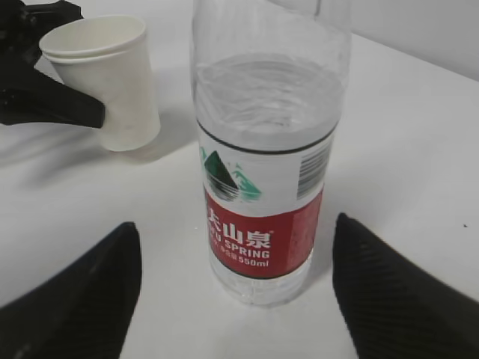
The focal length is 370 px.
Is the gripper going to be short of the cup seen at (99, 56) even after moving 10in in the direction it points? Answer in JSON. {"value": false}
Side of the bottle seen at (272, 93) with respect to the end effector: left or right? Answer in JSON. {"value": "right"}
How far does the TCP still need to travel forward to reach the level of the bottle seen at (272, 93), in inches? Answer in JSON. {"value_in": 1.2}
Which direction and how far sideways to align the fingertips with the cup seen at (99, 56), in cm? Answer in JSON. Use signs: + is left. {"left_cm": 9.1}
